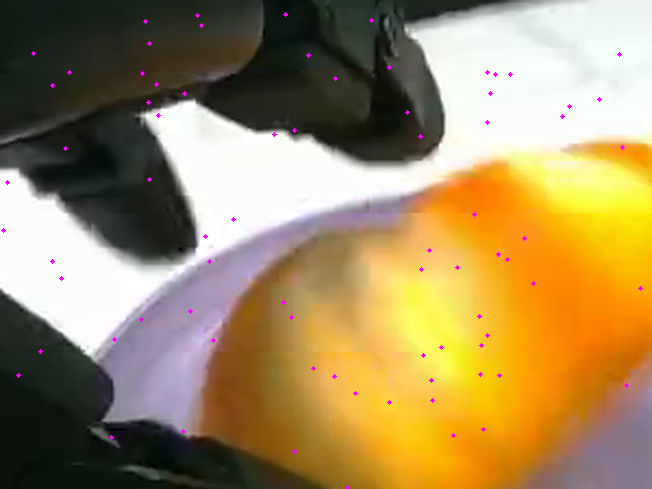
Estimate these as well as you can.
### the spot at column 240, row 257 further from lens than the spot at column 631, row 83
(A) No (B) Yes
(A) No

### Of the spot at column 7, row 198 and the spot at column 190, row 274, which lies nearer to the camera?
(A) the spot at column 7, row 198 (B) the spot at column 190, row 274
(B) the spot at column 190, row 274

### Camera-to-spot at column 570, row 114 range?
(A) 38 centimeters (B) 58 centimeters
(A) 38 centimeters

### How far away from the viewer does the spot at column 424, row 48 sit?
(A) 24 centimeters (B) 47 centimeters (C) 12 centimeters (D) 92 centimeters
(B) 47 centimeters

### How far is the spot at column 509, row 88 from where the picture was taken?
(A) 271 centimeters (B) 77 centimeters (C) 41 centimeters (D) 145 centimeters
(C) 41 centimeters

